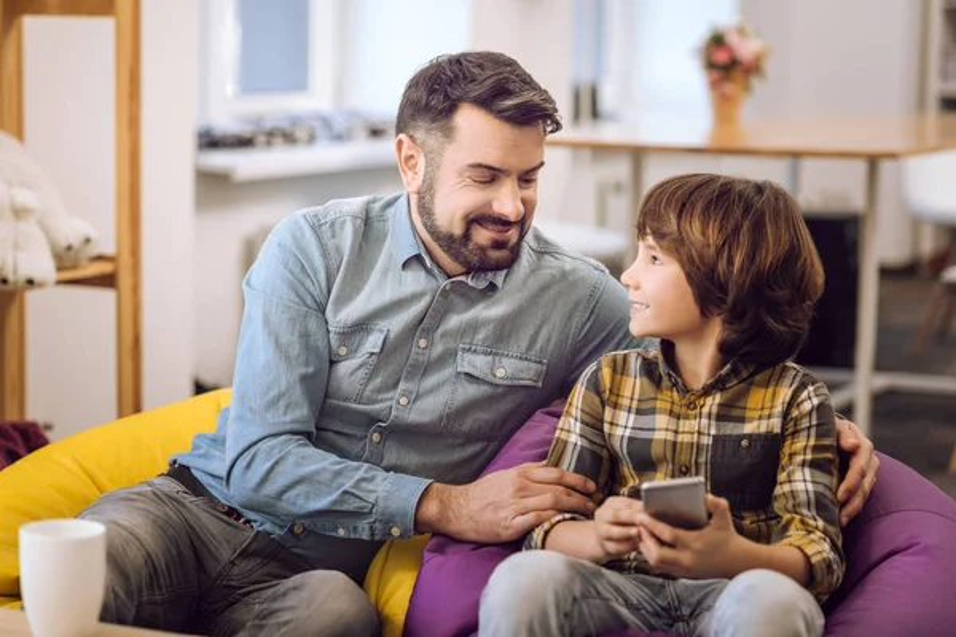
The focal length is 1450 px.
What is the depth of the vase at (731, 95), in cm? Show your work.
Endpoints: (732, 72), (732, 127)
Actual span ≈ 18.4 cm
Apparent span = 127 − 72 = 55 px
Depth = focal length × actual span / apparent span = 1450 × 18.4 / 55 = 485.1 cm
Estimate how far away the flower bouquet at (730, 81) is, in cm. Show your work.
Endpoints: (734, 25), (734, 126)
Actual span ≈ 33.3 cm
Apparent span = 126 − 25 = 101 px
Depth = focal length × actual span / apparent span = 1450 × 33.3 / 101 = 478.1 cm
